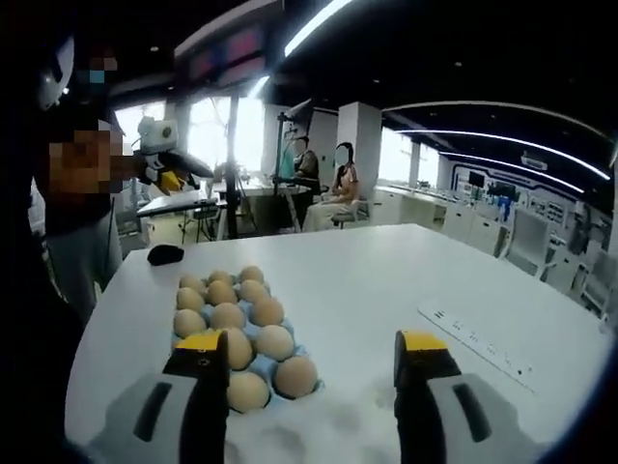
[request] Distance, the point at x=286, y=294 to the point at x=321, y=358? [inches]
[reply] 6 inches
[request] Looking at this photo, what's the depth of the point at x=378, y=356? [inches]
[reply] 9 inches
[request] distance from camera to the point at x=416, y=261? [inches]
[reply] 20 inches
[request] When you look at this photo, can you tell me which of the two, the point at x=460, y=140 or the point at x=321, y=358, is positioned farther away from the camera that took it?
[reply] The point at x=460, y=140
